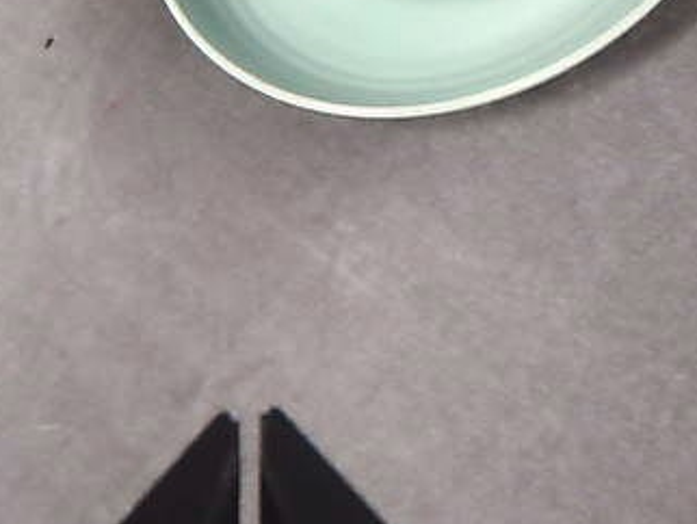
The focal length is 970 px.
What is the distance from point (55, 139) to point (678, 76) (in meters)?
0.215

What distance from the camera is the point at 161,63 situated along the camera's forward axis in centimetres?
35.2

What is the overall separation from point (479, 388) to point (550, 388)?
0.020 m

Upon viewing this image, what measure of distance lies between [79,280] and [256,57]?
0.330ft

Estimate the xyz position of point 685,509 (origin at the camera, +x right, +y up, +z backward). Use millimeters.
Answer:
(88, -65, -273)

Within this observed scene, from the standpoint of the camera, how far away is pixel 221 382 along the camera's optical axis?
1.037 ft

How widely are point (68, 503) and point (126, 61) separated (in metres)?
0.160

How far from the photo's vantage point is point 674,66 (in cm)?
30.0

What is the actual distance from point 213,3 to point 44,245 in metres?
0.107

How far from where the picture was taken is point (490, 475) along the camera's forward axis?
0.288 meters

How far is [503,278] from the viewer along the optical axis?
299mm

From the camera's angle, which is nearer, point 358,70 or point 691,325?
point 691,325

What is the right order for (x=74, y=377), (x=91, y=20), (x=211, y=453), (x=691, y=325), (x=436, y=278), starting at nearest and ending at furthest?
(x=211, y=453) < (x=691, y=325) < (x=436, y=278) < (x=74, y=377) < (x=91, y=20)

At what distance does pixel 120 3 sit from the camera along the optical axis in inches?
14.31

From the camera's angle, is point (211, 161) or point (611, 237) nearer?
point (611, 237)

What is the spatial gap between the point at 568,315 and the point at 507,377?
2.5 centimetres

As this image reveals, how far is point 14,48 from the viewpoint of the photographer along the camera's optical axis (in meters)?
0.372

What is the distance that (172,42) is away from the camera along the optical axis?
0.354 meters

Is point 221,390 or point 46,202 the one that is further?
point 46,202

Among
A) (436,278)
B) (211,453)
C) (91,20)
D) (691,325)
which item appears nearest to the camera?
(211,453)

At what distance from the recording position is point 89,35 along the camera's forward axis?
1.193 feet

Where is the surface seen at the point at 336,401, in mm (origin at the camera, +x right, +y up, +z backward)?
(-4, -43, -304)

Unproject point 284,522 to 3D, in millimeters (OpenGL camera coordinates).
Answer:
(-6, -25, -95)
